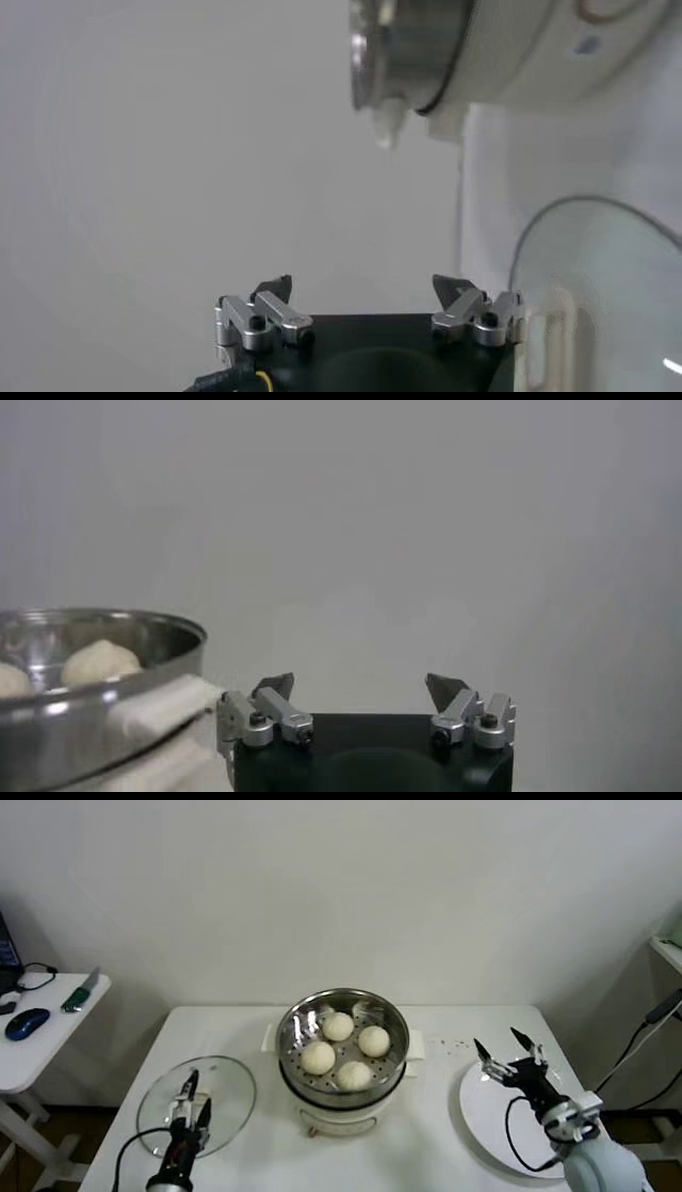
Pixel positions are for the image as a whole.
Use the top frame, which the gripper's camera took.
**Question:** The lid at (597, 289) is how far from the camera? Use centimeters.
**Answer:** about 32.0 centimeters

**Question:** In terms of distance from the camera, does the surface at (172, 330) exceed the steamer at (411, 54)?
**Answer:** yes

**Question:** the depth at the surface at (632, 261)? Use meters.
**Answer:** about 0.282 meters

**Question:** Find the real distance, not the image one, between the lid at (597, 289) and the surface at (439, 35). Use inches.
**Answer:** about 10.6 inches

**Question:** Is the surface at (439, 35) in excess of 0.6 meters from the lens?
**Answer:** no

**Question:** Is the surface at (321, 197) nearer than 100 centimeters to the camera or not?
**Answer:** yes

